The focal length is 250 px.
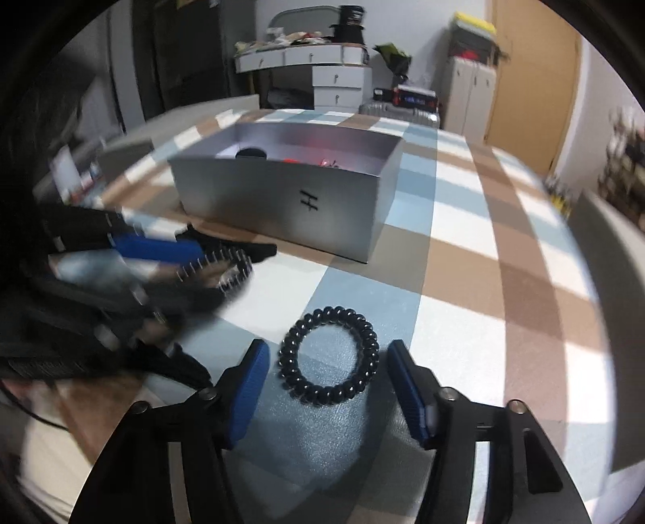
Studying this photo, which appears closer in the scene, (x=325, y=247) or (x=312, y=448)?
(x=312, y=448)

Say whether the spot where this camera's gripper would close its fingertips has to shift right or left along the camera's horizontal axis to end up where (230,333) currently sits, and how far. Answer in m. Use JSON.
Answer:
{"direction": "left", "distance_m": 0.057}

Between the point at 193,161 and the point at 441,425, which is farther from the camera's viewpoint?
the point at 193,161

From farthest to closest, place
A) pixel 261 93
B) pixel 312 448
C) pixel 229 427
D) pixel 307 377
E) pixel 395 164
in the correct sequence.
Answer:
pixel 261 93 → pixel 395 164 → pixel 307 377 → pixel 312 448 → pixel 229 427

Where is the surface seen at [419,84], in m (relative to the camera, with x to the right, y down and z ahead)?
(0.599, -1.301, 1.185)

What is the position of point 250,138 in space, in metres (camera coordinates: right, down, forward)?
(-0.086, -0.153, 0.229)

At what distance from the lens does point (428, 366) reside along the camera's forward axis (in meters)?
0.120

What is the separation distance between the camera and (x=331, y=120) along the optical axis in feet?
1.435

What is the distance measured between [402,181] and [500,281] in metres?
0.152

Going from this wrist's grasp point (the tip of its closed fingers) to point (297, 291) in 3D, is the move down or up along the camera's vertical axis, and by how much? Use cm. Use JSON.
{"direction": "up", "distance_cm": 2.9}

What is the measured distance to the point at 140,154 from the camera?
351 mm

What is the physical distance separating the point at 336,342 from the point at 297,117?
20.48 inches

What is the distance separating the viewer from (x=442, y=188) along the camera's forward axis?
0.246 meters

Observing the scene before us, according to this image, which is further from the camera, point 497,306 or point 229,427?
point 497,306

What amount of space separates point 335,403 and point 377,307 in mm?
62

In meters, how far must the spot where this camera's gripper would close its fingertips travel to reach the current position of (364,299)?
0.037

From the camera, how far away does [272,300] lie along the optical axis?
0.485ft

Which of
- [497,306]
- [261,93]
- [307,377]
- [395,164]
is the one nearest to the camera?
[307,377]

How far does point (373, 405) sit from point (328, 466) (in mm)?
37

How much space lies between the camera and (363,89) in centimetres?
125.8

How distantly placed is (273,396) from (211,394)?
0.144ft

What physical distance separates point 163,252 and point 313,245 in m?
0.101

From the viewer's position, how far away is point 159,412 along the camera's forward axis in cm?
6.2

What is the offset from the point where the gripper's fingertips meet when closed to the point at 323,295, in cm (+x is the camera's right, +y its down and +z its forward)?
(-0.5, -2.7, 2.1)

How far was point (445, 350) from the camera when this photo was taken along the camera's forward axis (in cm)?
12.5

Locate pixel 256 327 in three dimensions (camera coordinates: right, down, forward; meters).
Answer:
(-0.041, 0.027, 0.135)

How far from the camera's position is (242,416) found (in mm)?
72
